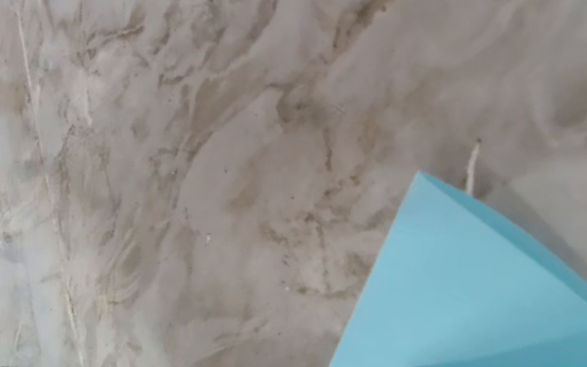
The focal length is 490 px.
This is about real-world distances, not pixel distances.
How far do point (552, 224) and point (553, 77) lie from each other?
0.080 feet

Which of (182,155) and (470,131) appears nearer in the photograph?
(470,131)

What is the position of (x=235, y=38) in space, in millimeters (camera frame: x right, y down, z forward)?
(-17, -43, 169)

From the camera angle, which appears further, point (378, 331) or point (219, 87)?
point (219, 87)

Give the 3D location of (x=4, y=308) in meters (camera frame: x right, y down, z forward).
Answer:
(-0.245, 0.105, 0.486)

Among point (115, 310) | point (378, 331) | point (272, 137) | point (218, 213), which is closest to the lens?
point (378, 331)

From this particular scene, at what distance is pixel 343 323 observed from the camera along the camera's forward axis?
12.4cm

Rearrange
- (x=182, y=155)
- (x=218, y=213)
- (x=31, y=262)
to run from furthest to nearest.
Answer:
1. (x=31, y=262)
2. (x=182, y=155)
3. (x=218, y=213)

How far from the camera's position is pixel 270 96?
15.3cm

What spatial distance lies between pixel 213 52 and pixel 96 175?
131 millimetres

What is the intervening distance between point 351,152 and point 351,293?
3.3 cm

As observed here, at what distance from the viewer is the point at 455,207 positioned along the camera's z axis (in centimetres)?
9.3

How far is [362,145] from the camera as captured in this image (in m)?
0.120

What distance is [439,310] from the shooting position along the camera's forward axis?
9.3cm

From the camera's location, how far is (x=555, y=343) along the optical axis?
75 millimetres

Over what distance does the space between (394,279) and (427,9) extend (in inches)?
2.16

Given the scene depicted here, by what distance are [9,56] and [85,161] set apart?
212 mm

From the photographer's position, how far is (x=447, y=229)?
3.63 inches

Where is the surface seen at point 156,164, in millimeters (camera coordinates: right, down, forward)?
(-54, -6, 220)

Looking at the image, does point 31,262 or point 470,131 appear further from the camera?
point 31,262

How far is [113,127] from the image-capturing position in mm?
260

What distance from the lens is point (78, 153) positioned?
12.05 inches

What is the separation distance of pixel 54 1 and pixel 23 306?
0.217m
